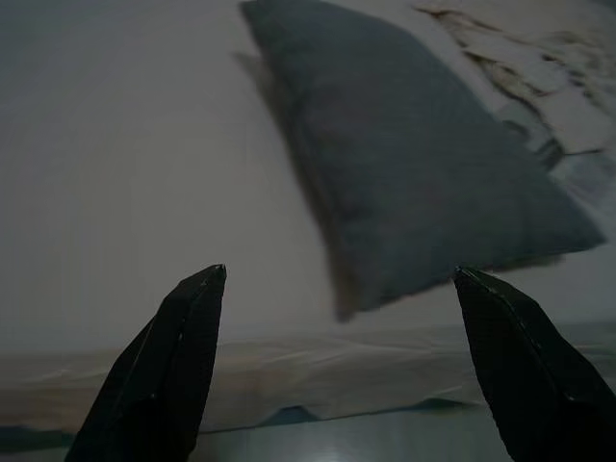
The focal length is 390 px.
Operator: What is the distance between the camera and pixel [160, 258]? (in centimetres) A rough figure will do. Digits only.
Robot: 39
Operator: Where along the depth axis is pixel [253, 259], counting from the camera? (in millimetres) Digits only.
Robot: 401
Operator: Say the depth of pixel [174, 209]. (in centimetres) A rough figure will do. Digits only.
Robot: 43
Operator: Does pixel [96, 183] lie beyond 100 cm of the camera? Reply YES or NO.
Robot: NO
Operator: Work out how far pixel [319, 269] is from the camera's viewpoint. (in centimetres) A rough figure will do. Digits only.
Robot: 40
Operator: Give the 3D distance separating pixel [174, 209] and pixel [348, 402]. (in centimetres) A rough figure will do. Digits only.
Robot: 32
